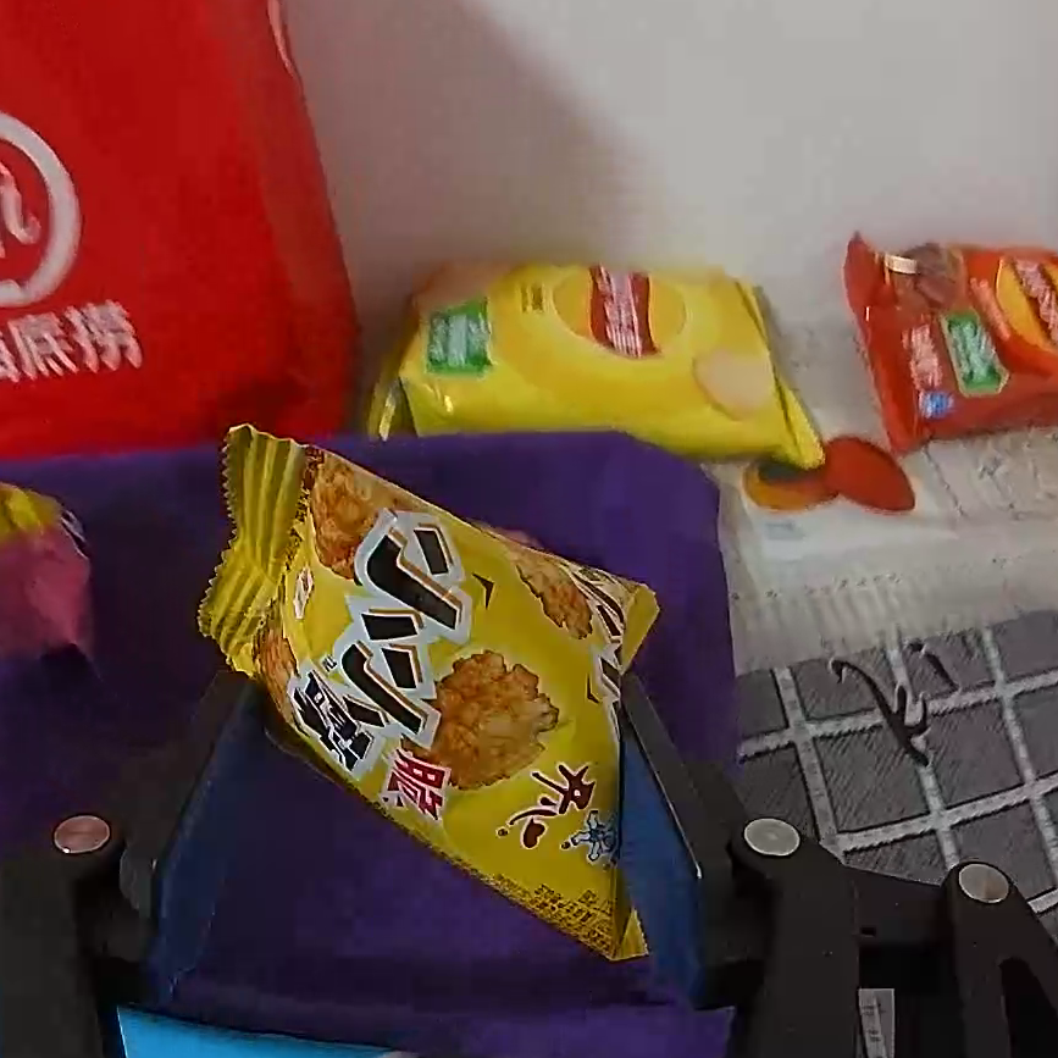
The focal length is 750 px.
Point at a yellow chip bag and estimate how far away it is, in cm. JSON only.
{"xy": [443, 662], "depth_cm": 10.1}
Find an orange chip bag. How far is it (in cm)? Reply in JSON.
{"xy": [971, 337], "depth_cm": 28.8}
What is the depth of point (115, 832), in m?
0.074
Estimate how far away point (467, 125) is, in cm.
32.0
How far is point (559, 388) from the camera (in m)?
0.295
